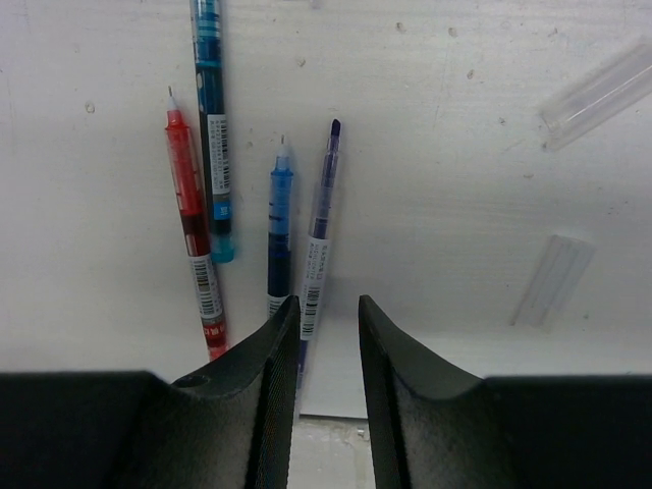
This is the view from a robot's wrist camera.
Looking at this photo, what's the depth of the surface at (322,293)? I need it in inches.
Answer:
Approximately 6.9 inches.
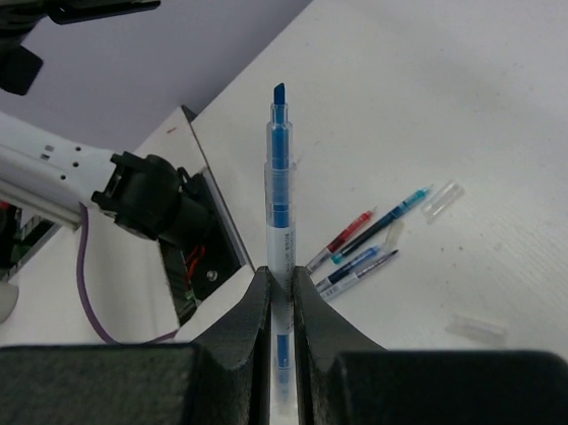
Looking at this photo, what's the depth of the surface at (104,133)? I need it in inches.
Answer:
Approximately 28.0 inches.
